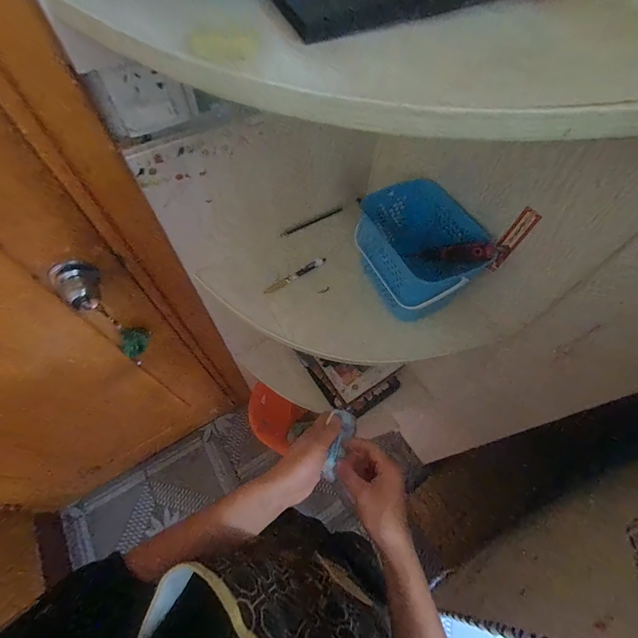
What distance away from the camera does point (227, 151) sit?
486 millimetres

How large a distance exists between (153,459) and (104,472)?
16.0 centimetres

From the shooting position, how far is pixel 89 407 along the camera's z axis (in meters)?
0.951

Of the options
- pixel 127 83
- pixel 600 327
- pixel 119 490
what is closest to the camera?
pixel 127 83

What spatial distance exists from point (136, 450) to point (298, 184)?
109.6 centimetres

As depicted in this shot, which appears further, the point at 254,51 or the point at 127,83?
the point at 127,83

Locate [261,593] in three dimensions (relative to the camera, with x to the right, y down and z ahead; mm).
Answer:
(-47, 221, 261)

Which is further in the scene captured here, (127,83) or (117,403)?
(117,403)

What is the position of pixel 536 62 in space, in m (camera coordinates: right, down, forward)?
(0.184, -0.216, 0.273)

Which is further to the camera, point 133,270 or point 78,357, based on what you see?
point 78,357

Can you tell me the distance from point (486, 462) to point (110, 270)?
89.2cm

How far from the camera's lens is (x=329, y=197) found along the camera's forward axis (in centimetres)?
68.7

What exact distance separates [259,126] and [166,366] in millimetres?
801

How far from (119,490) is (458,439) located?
3.883 ft

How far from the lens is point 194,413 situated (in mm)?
1213

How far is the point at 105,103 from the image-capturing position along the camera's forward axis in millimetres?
385

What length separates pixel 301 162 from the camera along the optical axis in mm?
593

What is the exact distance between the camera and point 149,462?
1228 millimetres

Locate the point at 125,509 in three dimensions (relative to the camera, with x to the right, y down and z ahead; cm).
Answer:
(-71.1, 70.0, 118.7)

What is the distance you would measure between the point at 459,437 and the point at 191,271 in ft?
2.440

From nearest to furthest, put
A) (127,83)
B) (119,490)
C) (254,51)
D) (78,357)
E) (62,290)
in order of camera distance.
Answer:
1. (254,51)
2. (127,83)
3. (62,290)
4. (78,357)
5. (119,490)

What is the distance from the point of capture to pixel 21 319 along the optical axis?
66.4 cm

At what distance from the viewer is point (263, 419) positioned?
113.8cm
